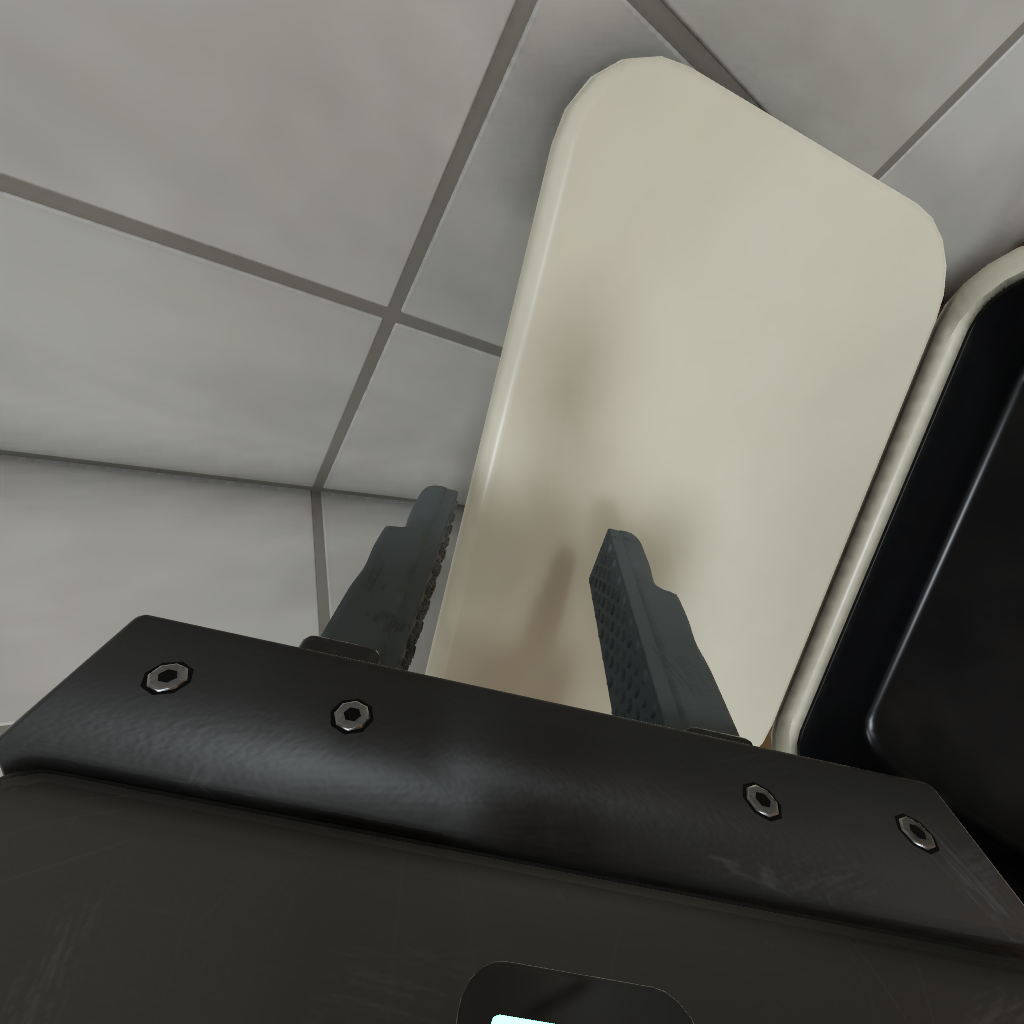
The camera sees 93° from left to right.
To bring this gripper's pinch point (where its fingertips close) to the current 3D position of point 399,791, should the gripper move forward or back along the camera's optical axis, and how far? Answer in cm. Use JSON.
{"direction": "back", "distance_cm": 10.3}

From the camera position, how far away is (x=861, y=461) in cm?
24.1

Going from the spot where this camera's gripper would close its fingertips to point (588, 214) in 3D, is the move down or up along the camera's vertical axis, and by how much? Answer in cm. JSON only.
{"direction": "up", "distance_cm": 11.2}

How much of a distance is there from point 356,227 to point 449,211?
4.1 cm

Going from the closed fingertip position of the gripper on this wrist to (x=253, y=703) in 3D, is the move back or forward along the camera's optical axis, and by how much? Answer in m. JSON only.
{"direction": "back", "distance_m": 0.098}

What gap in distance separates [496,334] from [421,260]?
5.9cm

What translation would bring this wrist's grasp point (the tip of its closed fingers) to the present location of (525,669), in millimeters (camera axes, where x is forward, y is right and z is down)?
(62, 2, 62)

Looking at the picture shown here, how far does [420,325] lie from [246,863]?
0.827 feet

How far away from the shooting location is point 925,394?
24.4 centimetres

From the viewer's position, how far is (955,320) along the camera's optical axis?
237 mm

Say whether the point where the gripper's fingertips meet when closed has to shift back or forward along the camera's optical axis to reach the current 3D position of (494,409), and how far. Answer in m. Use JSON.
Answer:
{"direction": "forward", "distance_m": 0.032}

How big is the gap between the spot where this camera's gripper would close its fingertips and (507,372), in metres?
0.065

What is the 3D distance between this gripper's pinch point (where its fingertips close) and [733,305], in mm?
133

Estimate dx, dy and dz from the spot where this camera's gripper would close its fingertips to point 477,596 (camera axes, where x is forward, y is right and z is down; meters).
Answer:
(0.046, -0.018, 0.027)

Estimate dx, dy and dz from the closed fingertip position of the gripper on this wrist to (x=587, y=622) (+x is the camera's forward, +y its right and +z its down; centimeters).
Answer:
(6.6, 2.9, 4.2)

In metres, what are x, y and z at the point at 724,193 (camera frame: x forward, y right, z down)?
(0.184, 0.080, -0.120)

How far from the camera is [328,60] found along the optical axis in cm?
16.3

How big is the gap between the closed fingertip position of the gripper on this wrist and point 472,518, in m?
0.044

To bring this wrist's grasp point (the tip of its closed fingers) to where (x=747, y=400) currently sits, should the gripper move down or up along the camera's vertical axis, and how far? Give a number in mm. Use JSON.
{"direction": "up", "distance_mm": 56}

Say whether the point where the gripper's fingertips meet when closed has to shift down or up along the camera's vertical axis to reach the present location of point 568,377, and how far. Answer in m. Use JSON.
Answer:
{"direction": "up", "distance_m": 0.059}
